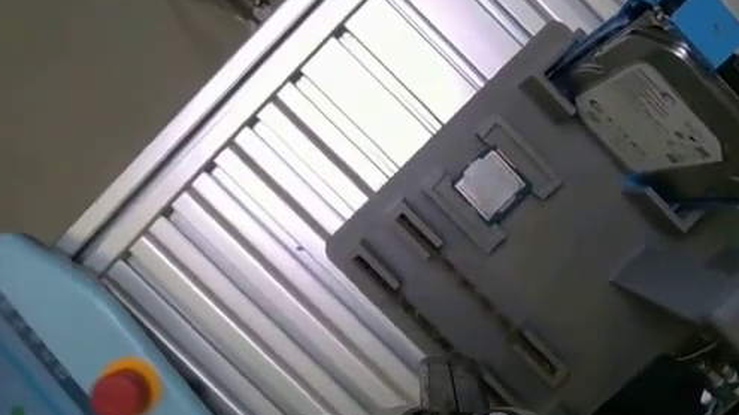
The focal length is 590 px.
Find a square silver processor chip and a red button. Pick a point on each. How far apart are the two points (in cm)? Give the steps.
Square silver processor chip: at (490, 185), depth ≈ 35.6 cm
Red button: at (123, 394), depth ≈ 32.8 cm
Difference in the image plane ≈ 24.0 cm
Depth difference = 35.6 - 32.8 = 2.8 cm
Distance = √(difference in the image plane² + depth difference²) = √(24.0² + 2.8²) = 24.2 cm
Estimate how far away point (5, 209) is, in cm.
111.5
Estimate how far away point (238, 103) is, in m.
0.372
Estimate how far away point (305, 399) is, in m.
0.381
